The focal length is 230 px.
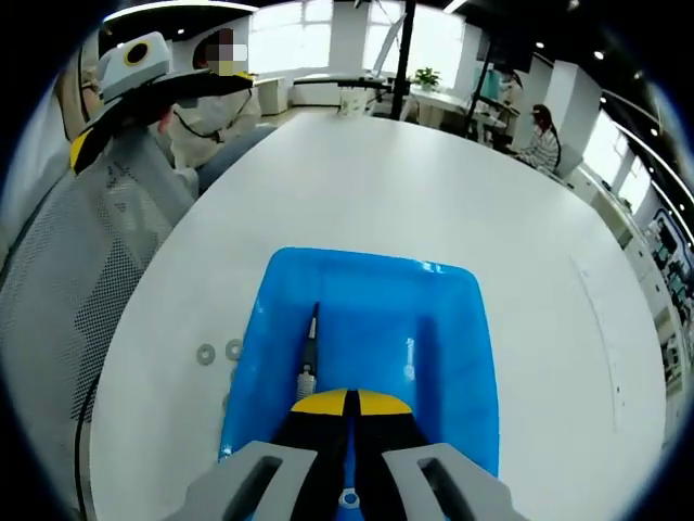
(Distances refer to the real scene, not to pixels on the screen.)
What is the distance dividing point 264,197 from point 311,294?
6.47 inches

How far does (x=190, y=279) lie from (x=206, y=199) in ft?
0.441

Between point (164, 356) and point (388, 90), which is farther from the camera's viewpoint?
point (388, 90)

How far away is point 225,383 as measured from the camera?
12.5 centimetres

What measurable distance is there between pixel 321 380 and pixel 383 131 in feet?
1.638

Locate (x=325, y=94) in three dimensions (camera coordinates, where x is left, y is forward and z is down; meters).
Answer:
(0.438, 3.156, -3.345)

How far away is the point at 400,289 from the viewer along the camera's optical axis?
0.463 ft

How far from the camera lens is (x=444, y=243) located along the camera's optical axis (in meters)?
0.219

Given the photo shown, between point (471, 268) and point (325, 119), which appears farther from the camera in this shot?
point (325, 119)

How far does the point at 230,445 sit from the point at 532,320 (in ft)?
0.832

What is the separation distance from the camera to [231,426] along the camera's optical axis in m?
0.070

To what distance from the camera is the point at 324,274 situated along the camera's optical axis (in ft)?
0.444

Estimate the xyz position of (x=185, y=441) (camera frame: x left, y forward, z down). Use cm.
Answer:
(11.0, 9.3, 11.0)

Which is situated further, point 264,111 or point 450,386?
point 264,111

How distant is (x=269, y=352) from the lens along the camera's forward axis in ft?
0.345

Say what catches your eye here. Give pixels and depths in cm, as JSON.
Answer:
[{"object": "tweezers", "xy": [311, 345], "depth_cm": 13.5}, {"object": "white table", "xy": [434, 185], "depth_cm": 29.4}, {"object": "blue container", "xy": [445, 359], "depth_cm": 13.0}]

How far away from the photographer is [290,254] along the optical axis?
0.412 feet

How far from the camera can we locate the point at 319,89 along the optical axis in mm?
3076
